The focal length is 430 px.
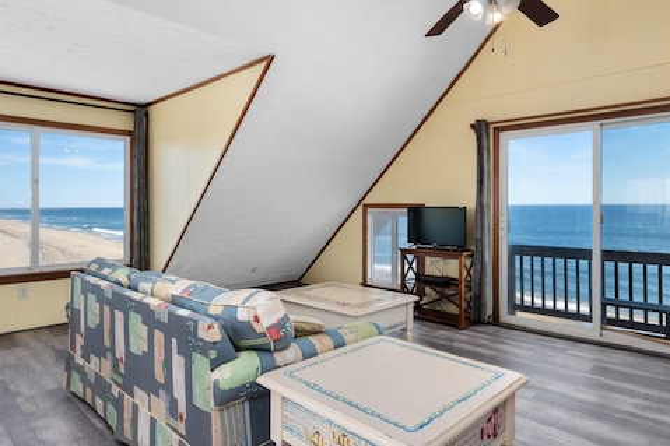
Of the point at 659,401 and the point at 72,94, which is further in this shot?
the point at 72,94

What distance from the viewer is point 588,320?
4.39m

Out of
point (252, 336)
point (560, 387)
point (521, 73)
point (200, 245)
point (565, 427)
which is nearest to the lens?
point (252, 336)

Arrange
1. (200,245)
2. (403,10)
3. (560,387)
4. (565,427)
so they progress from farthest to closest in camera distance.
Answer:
(200,245) > (403,10) > (560,387) > (565,427)

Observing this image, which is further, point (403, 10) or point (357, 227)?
point (357, 227)

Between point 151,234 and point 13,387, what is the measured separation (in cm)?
237

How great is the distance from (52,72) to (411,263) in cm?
410

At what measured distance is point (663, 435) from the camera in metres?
2.34

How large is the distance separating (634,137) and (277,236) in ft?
13.1

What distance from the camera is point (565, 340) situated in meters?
3.99

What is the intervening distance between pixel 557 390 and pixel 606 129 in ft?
7.98

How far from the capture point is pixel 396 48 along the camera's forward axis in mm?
3936

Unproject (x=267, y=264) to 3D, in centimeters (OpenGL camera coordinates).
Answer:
(-92, -57, -600)

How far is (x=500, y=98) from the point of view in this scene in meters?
4.46

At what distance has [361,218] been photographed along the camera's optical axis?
5.94 meters

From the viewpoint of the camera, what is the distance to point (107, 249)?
6.47 metres

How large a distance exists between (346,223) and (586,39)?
3589 millimetres

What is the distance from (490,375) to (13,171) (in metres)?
5.08

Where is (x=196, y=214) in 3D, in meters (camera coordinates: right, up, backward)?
(-1.47, 0.10, -4.61)

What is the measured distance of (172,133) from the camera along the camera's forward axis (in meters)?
4.78

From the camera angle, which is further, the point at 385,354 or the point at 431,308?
the point at 431,308

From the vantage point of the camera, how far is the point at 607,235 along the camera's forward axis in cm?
389

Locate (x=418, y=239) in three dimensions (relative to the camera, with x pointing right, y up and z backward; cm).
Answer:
(97, -19, -495)
